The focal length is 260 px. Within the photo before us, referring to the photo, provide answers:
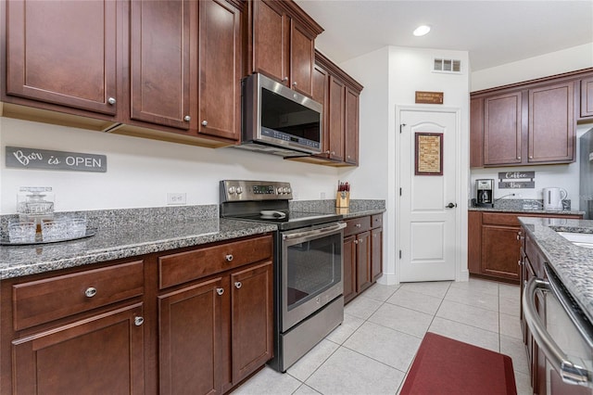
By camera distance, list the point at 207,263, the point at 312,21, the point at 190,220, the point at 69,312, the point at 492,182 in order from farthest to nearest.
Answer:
1. the point at 492,182
2. the point at 312,21
3. the point at 190,220
4. the point at 207,263
5. the point at 69,312

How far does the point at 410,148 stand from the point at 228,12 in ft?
8.16

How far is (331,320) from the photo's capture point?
2.08 m

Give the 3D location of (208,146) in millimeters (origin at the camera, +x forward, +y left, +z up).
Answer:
(1980, 666, 380)

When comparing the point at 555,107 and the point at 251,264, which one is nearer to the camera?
the point at 251,264

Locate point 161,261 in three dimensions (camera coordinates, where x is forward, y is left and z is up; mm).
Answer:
(1096, 561, -264)

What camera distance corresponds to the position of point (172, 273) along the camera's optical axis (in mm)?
1131

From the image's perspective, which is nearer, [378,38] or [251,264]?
[251,264]

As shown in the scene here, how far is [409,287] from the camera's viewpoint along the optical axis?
311 centimetres

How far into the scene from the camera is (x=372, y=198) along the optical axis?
11.0ft

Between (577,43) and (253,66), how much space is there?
13.1ft

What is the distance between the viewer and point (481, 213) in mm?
3303

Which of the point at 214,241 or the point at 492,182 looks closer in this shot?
the point at 214,241

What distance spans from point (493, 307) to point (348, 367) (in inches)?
70.8

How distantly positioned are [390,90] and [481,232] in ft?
6.90

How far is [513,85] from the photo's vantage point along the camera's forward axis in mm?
3295

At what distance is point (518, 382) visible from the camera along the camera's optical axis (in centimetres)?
156

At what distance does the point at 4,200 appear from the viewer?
119 cm

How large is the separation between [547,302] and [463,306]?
1.94 metres

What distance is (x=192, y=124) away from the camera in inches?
61.5

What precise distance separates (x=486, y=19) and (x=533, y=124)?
142 cm

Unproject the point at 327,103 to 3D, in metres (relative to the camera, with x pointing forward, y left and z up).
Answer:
(2.79, -0.33, 1.00)

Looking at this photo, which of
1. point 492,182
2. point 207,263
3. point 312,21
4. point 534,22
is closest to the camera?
point 207,263
